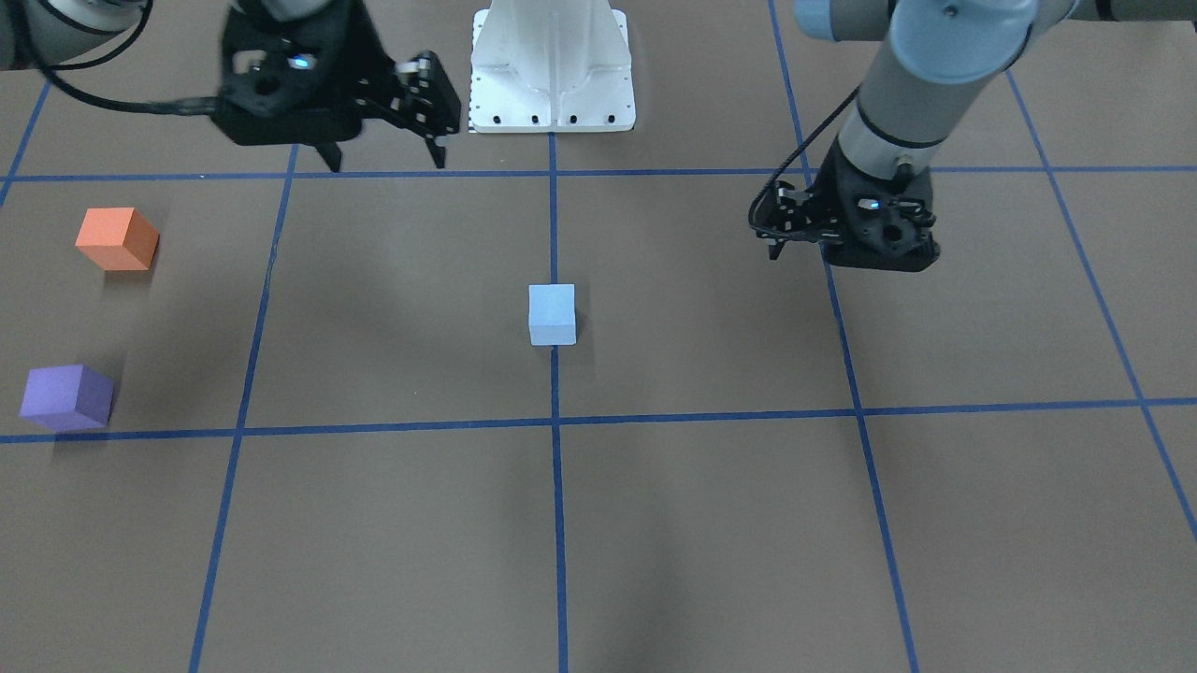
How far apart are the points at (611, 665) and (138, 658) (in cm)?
51.5
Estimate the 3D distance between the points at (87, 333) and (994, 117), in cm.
141.1
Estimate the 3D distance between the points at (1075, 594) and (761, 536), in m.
0.38
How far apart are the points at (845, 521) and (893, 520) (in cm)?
6.1
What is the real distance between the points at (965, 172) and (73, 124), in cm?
139.4
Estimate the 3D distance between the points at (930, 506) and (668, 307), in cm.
42.0
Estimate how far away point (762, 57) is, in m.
1.12
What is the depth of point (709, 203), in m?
0.99
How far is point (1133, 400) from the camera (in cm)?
88.6
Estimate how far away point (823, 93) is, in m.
1.09
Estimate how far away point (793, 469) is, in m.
0.82
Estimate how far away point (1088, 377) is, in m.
0.89
